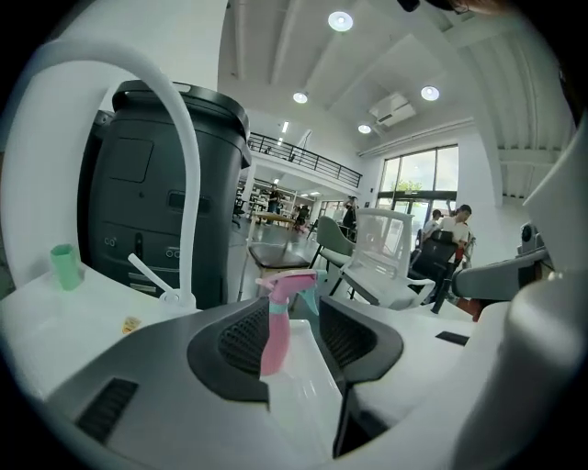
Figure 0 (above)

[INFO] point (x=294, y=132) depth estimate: 16.6ft
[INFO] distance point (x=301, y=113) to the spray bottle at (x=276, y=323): 21.8ft
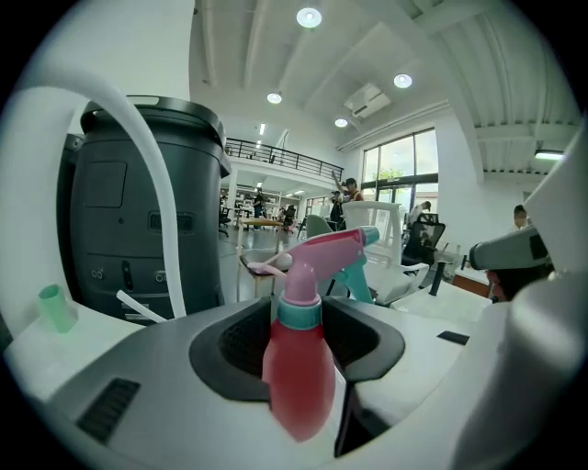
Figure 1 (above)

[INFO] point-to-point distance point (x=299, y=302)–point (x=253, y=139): 21.4ft
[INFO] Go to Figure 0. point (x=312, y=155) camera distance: 18.2ft
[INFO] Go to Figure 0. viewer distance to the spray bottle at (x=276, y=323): 0.6ft
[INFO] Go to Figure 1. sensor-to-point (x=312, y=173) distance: 19.4ft
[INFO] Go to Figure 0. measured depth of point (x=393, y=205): 15.9ft
